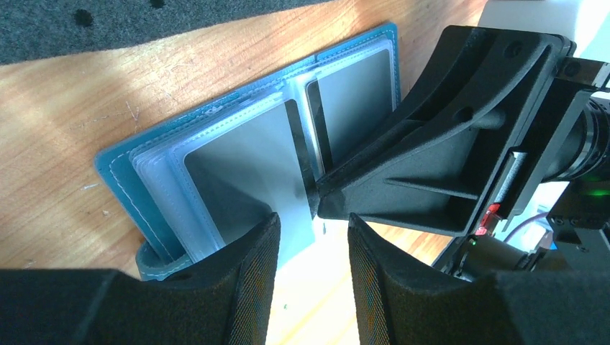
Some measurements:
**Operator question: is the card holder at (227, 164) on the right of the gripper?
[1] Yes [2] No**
2

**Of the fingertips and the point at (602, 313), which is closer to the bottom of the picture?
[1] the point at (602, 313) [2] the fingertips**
1

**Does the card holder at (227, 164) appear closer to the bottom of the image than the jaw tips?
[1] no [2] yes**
1

